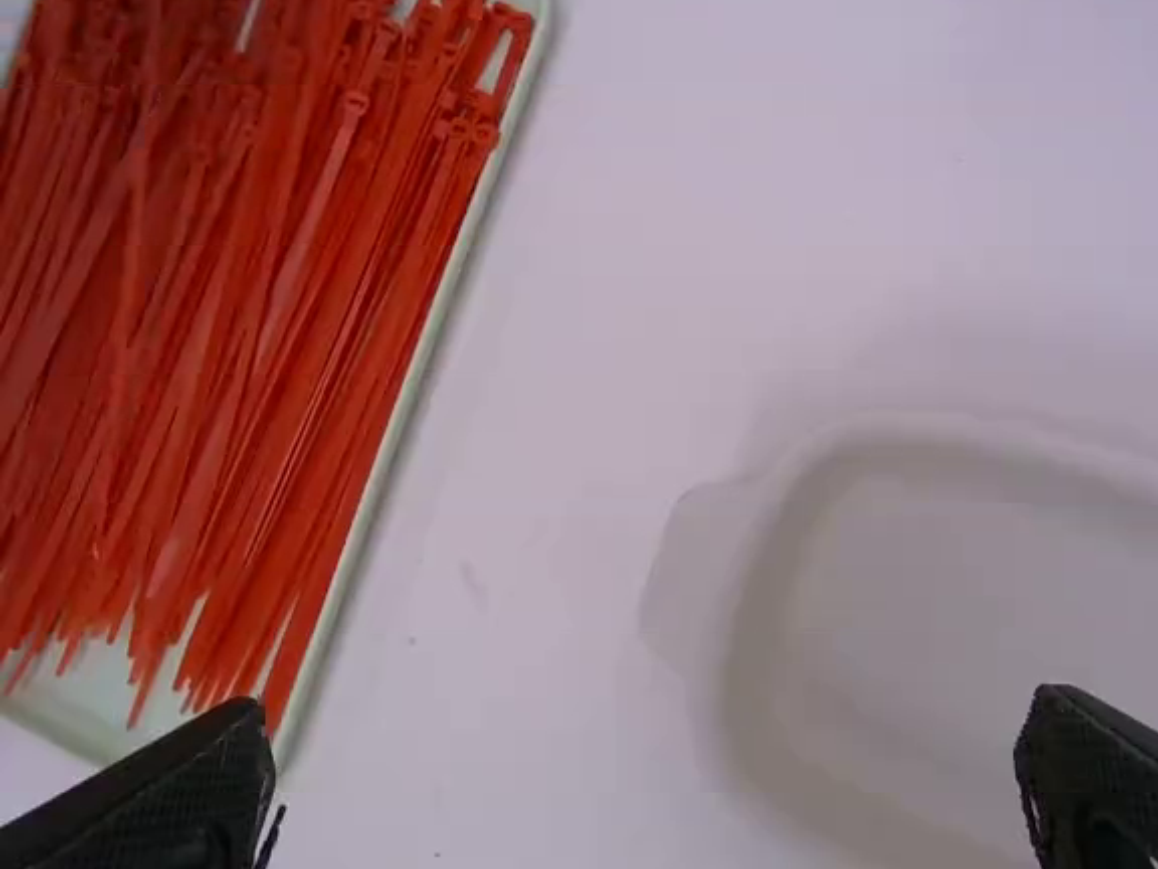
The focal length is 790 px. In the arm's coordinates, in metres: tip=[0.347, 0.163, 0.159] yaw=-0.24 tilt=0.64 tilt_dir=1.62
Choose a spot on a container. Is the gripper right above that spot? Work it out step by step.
Container: at (968, 622)
Going straight down, the gripper lands at: (765, 627)
Gap right in the picture: about 0.069 m
Gap up in the picture: about 0.001 m
Picture right, in the arm's axes = (cos(yaw), sin(yaw)) = (cos(-0.24), sin(-0.24)) = (0.971, -0.238)
Picture up, in the arm's axes = (-sin(yaw), cos(yaw)) = (0.238, 0.971)
Move = gap right * picture right + gap up * picture up = 0.069 * (0.971, -0.238) + 0.001 * (0.238, 0.971) = (0.067, -0.015) m
New position = tip + move = (0.347, 0.163) + (0.067, -0.015) = (0.414, 0.148) m
Distance to move = sqrt(0.067^2 + (-0.015)^2) = 0.069 m
Lined up (within 0.02 m)? 0.069 >= 0.02, so no
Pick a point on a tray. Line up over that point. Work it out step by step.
Tray: at (91, 719)
Going straight down, the gripper lands at: (765, 627)
Gap right in the picture: about -0.287 m
Gap up in the picture: about -0.041 m
Picture right, in the arm's axes = (cos(yaw), sin(yaw)) = (cos(-0.24), sin(-0.24)) = (0.971, -0.238)
Picture up, in the arm's axes = (-sin(yaw), cos(yaw)) = (0.238, 0.971)
Move = gap right * picture right + gap up * picture up = -0.287 * (0.971, -0.238) + (-0.041) * (0.238, 0.971) = (-0.288, 0.028) m
New position = tip + move = (0.347, 0.163) + (-0.288, 0.028) = (0.059, 0.191) m
Distance to move = sqrt((-0.288)^2 + 0.028^2) = 0.289 m
Lined up to begin with (within 0.02 m)? 0.289 >= 0.02, so no
